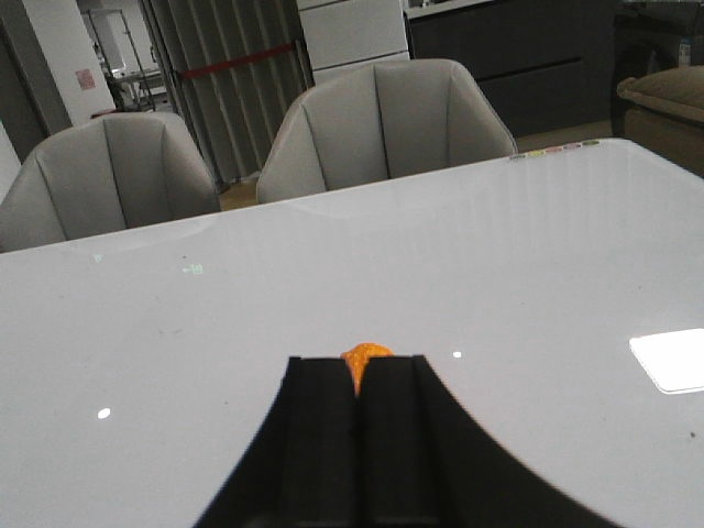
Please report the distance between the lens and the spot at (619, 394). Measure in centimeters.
36.4 cm from the camera.

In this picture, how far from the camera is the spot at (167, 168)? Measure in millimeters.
That's 1168 mm.

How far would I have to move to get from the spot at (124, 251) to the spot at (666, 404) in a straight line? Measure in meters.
Roughly 0.751 m in a straight line.

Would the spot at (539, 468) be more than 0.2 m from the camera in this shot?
Yes.

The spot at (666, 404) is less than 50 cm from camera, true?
Yes.

